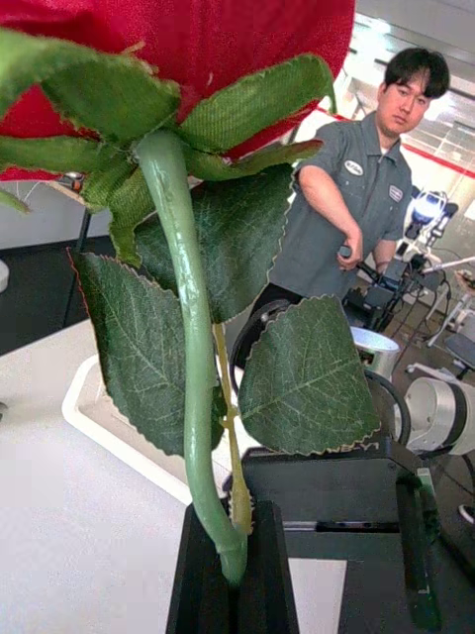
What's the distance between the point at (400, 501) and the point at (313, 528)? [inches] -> Straight line: 2.3 in.
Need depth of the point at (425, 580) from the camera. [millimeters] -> I'd estimate 168 mm.
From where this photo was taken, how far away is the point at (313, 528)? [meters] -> The depth is 0.225 m.
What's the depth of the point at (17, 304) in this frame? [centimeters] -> 210.4 cm or so.
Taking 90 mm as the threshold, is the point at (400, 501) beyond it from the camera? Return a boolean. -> true
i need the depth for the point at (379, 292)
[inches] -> Roughly 42.8 in.
